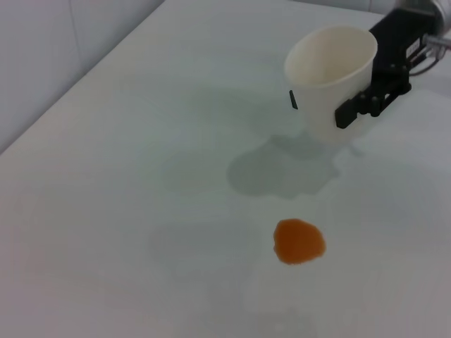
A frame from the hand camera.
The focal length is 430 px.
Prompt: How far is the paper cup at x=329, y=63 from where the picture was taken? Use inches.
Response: 15.0 inches.

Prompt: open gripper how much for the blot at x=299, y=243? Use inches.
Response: 1.8 inches.

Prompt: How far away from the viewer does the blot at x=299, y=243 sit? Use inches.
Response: 15.8 inches.

